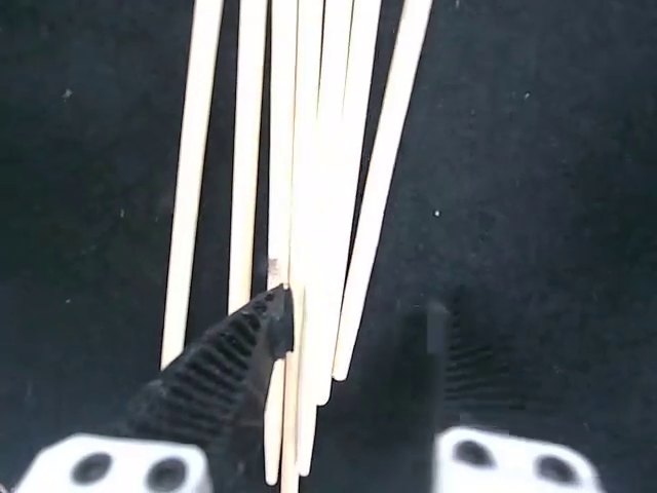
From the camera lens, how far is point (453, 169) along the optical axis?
12.2 cm

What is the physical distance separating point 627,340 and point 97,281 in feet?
0.51

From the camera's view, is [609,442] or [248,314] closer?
[248,314]

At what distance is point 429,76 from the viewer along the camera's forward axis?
0.376ft

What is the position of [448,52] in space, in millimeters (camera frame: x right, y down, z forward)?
(30, -45, 113)

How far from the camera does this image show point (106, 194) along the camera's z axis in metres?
0.12

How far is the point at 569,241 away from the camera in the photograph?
12.8cm

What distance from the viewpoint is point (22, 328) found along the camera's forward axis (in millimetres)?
137

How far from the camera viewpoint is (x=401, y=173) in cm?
12.3

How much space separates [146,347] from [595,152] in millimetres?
135

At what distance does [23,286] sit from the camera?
13.3 cm

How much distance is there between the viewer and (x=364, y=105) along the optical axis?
0.12m

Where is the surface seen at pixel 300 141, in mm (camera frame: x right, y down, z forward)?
(-5, -24, 114)

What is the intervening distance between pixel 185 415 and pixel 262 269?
0.164 ft

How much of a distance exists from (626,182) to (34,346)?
0.567ft

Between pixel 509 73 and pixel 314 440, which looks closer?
pixel 509 73

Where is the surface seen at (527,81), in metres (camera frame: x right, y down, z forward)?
(0.050, -0.039, 0.115)

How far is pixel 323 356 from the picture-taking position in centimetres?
13.3

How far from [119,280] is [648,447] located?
175 millimetres

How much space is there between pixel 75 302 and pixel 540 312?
13.4 cm

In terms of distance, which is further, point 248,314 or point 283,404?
point 283,404
